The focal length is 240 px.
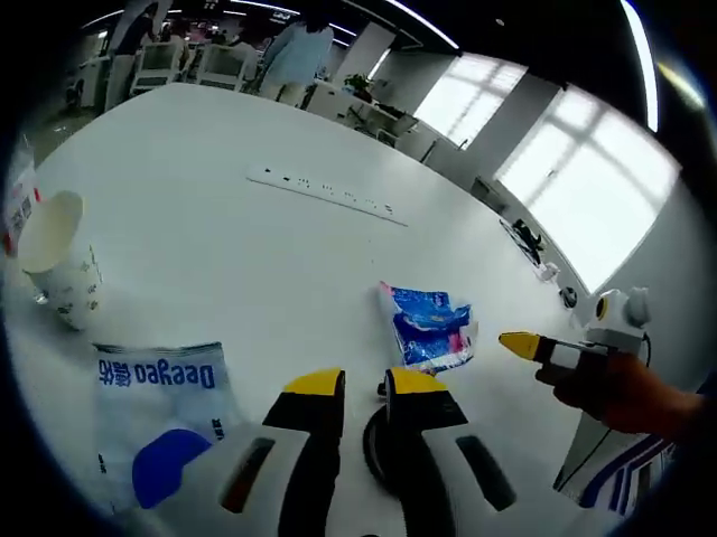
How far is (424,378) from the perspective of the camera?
94 millimetres

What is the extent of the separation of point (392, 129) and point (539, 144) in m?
1.915

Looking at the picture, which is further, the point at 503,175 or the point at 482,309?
the point at 503,175

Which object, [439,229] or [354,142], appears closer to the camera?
[439,229]

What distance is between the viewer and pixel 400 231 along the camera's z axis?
1.325 feet

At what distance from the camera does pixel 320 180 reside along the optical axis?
38.3cm

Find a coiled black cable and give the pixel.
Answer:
(375,448)

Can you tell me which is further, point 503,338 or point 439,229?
point 439,229

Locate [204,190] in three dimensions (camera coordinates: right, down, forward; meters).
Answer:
(-0.195, -0.091, 0.227)

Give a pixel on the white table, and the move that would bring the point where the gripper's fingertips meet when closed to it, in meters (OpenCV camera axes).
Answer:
(224, 246), offset (-0.133, -0.069, 0.075)

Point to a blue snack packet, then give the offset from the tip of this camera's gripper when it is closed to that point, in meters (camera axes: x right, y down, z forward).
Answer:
(431, 324), offset (0.074, 0.013, 0.118)

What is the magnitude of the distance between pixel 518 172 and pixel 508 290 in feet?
7.915

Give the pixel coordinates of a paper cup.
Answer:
(56, 260)

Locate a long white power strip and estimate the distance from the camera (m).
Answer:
(325, 192), 0.359 m

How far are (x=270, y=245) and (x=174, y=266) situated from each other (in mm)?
104

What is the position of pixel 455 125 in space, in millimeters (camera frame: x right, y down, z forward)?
(1368, -2138, 2952)

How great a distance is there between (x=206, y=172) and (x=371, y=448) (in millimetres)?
358

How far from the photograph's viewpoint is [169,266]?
152 millimetres

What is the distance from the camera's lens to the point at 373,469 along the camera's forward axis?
0.128 meters

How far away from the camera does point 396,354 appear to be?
0.724 feet

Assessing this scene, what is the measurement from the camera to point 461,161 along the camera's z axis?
1495mm

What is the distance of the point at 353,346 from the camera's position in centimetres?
20.5
